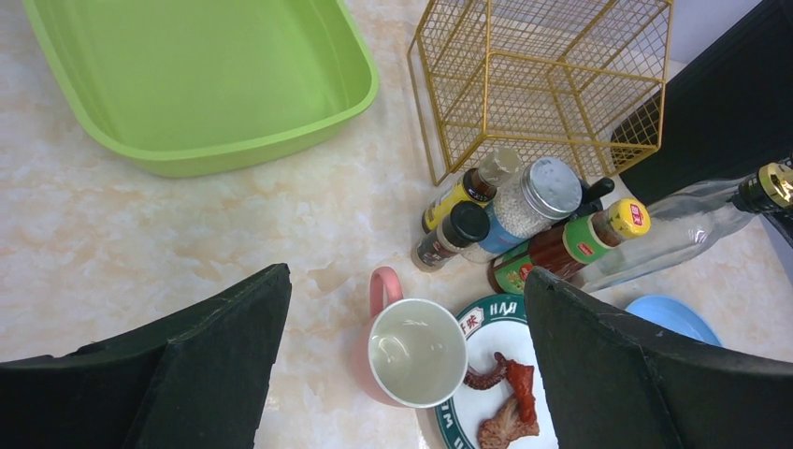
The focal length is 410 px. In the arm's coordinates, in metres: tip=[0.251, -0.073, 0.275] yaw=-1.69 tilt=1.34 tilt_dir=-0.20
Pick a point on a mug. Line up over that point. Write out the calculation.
Mug: at (409, 351)
Going straight down, the gripper lands at: (310, 363)
Gap right in the picture: about 0.090 m
Gap up in the picture: about 0.013 m
Picture right, in the arm's axes = (cos(yaw), sin(yaw)) = (cos(-1.69), sin(-1.69)) = (-0.119, -0.993)
Picture up, in the arm's axes = (-sin(yaw), cos(yaw)) = (0.993, -0.119)
Move = gap right * picture right + gap up * picture up = 0.090 * (-0.119, -0.993) + 0.013 * (0.993, -0.119) = (0.002, -0.091) m
Goal = tip + move = (0.251, -0.073) + (0.002, -0.091) = (0.253, -0.164) m
Distance to move = sqrt(0.002^2 + (-0.091)^2) = 0.091 m
Lined up before the move (within 0.02 m)? 0.091 >= 0.02, so no
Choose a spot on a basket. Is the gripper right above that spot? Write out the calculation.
Basket: at (535, 60)
Going straight down, the gripper lands at: (310, 363)
Gap right in the picture: about 0.193 m
Gap up in the picture: about 0.309 m
Picture right, in the arm's axes = (cos(yaw), sin(yaw)) = (cos(-1.69), sin(-1.69)) = (-0.119, -0.993)
Picture up, in the arm's axes = (-sin(yaw), cos(yaw)) = (0.993, -0.119)
Move = gap right * picture right + gap up * picture up = 0.193 * (-0.119, -0.993) + 0.309 * (0.993, -0.119) = (0.284, -0.228) m
Goal = tip + move = (0.251, -0.073) + (0.284, -0.228) = (0.535, -0.301) m
Distance to move = sqrt(0.284^2 + (-0.228)^2) = 0.364 m
Lined up (within 0.02 m)? 0.364 >= 0.02, so no
